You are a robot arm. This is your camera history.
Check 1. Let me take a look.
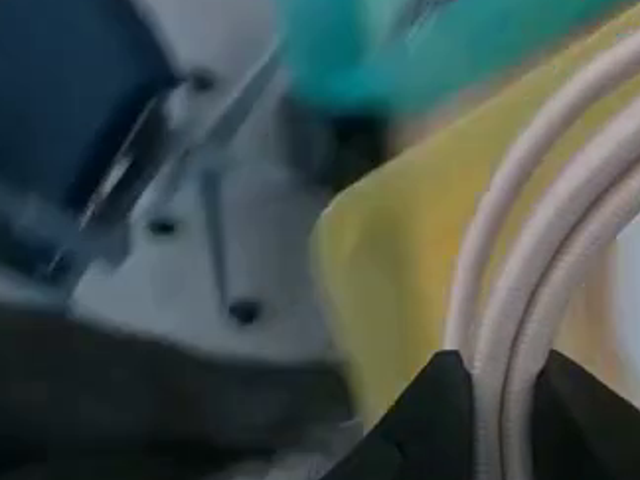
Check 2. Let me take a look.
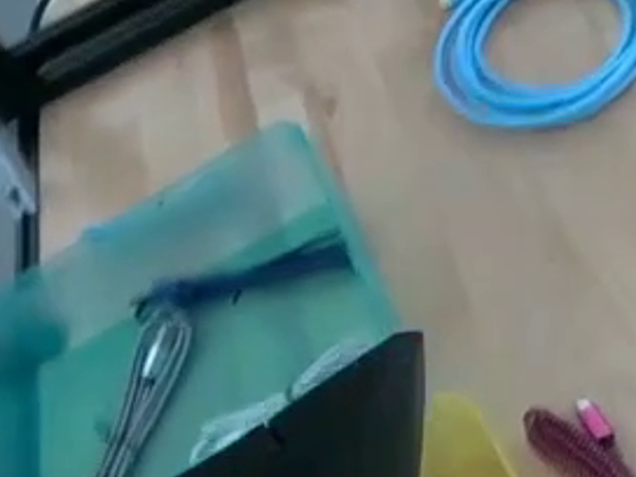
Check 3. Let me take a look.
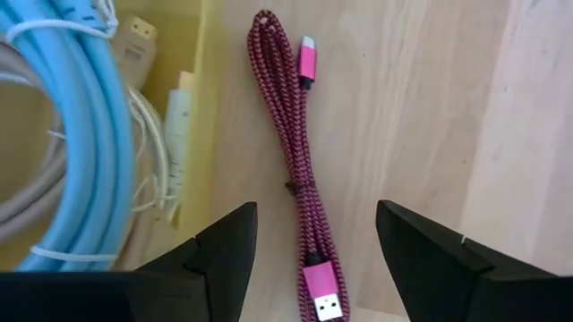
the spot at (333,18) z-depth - 162 mm
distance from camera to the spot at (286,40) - 148 mm
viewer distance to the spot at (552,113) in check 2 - 431 mm
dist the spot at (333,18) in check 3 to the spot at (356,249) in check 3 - 131 mm
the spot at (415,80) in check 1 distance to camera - 263 mm
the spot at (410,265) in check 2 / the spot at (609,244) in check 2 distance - 117 mm
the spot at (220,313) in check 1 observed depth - 1605 mm
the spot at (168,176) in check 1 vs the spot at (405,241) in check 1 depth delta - 995 mm
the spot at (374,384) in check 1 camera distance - 253 mm
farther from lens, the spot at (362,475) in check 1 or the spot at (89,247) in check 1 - the spot at (89,247) in check 1
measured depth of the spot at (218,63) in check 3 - 158 mm
